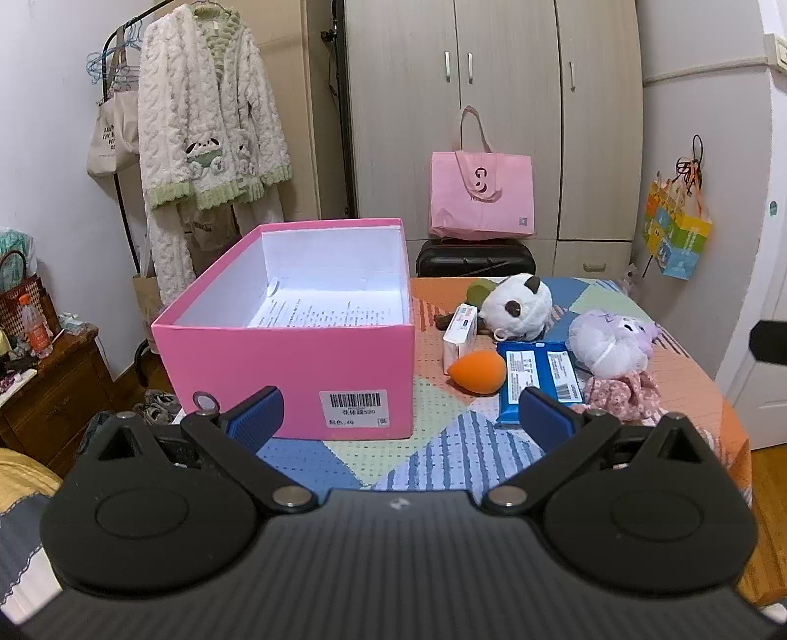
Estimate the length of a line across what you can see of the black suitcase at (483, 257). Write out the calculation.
Actual size ~ 35.0 cm
Edges: (417, 257), (533, 257)
Size in pixels = 533 - 417 = 116 px
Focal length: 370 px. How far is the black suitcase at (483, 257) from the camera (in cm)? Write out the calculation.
Depth = focal length * actual size / size in pixels = 370 * 35.0 / 116 = 111.6 cm
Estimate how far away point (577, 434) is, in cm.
8.1
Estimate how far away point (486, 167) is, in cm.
104.5
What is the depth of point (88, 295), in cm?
103.4
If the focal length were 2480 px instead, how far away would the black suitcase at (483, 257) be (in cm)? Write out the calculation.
Depth = focal length * actual size / size in pixels = 2480 * 35.0 / 116 = 748.3 cm
